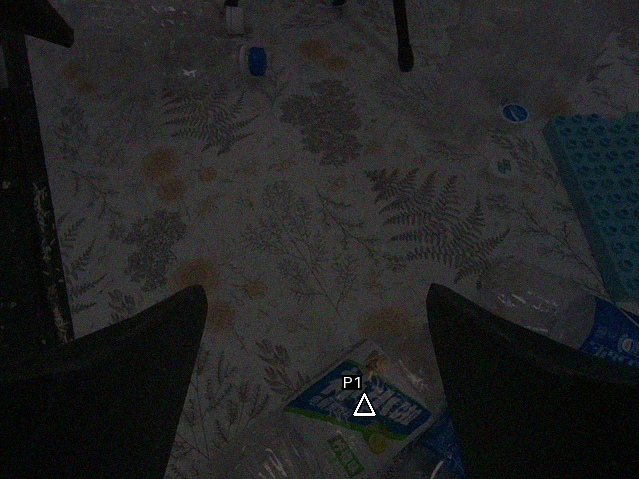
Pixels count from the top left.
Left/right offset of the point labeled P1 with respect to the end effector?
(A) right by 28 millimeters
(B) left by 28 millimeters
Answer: A
